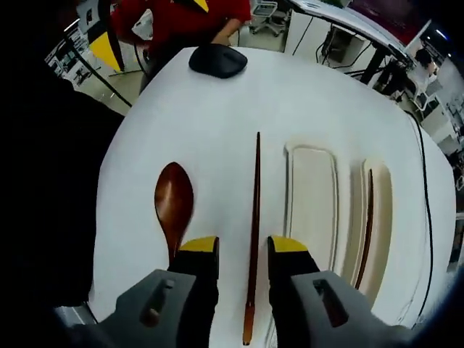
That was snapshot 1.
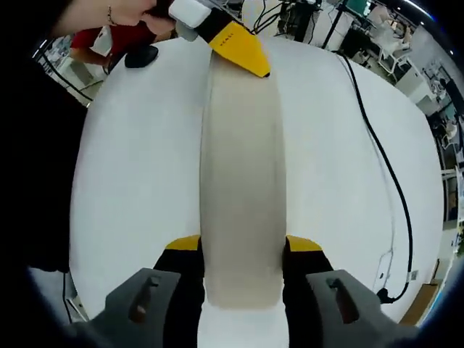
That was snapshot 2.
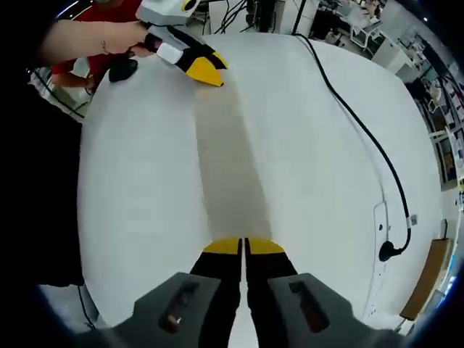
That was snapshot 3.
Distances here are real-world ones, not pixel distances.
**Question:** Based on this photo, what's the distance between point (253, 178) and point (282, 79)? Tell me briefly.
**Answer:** About 7.1 inches.

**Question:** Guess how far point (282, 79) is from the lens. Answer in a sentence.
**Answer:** The depth is 8.8 inches.

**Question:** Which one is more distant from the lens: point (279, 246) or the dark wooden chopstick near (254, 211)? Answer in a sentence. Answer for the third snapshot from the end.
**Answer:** It would be the dark wooden chopstick near (254, 211).

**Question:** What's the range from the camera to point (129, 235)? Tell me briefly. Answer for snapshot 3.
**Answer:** Approximately 6.1 inches.

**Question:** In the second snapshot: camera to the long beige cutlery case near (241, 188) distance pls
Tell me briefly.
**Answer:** Roughly 4.0 inches.

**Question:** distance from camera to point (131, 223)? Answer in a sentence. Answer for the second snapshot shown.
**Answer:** The camera is 5.5 inches from point (131, 223).

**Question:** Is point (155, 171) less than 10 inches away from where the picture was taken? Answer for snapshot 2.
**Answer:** yes

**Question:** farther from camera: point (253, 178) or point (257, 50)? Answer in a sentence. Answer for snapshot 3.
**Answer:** Point (257, 50), it's more distant.

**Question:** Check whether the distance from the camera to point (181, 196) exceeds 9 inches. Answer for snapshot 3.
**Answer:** no

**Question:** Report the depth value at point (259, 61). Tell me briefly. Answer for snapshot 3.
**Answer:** 9.3 inches, roughly.

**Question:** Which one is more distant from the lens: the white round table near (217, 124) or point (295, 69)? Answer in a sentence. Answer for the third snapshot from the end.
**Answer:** Point (295, 69) is the more distant one.

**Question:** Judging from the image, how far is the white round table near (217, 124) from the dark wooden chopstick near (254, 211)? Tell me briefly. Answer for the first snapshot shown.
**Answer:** Looks like 3.9 inches.

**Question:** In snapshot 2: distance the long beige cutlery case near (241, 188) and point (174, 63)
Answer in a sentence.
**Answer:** The distance is about 10.3 inches.

